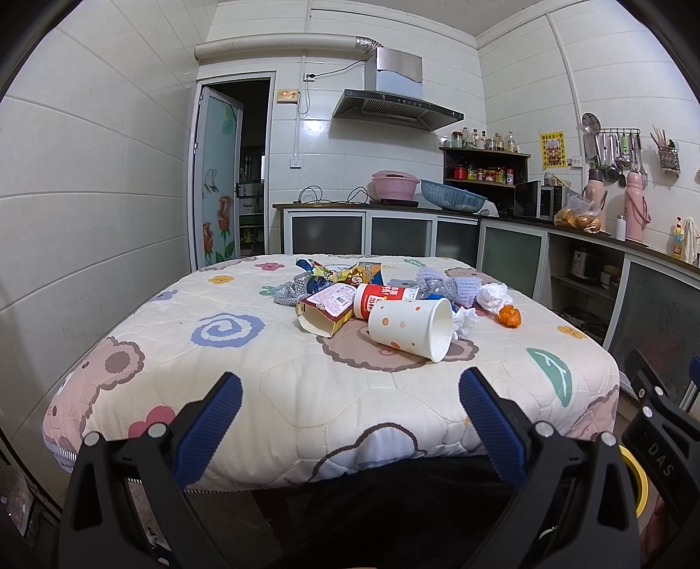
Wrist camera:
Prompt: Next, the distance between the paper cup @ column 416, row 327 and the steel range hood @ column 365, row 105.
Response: ~78.1 in

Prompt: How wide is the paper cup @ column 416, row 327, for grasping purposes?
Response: ~2.2 in

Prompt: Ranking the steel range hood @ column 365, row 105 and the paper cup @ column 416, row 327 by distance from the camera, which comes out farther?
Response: The steel range hood

